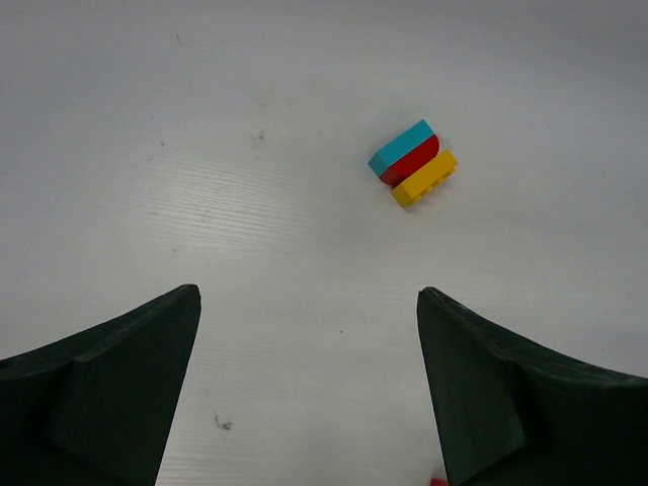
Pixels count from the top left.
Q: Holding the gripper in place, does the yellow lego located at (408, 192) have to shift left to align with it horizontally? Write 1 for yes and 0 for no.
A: 1
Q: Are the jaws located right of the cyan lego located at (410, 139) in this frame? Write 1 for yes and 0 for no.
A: 0
